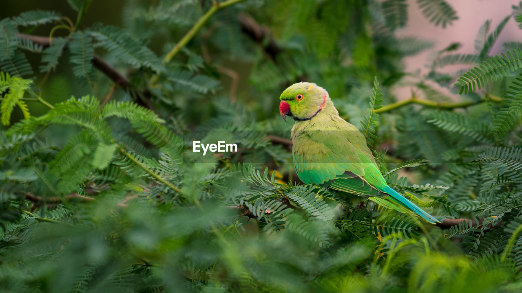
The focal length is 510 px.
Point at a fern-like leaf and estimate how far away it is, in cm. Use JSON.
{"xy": [125, 47], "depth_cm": 79.6}
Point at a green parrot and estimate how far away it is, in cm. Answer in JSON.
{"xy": [335, 149], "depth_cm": 65.1}
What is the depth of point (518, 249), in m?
0.53
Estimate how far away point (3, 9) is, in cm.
116.9
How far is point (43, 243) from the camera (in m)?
0.50
